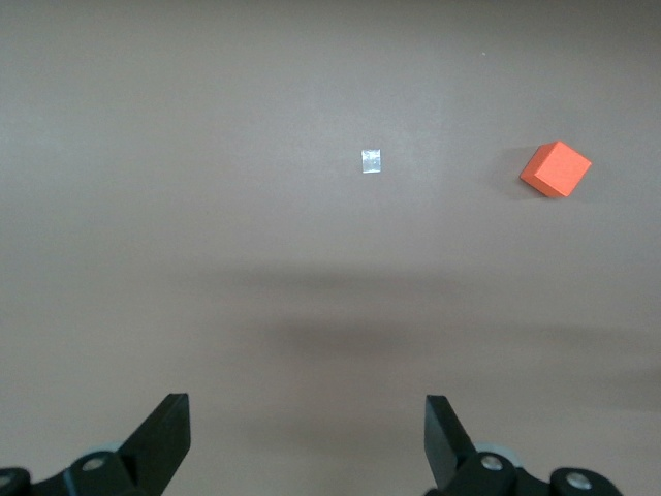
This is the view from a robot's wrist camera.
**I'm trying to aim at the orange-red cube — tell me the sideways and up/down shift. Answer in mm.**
right by 276 millimeters, up by 136 millimeters

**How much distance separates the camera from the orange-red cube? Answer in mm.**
~476 millimeters

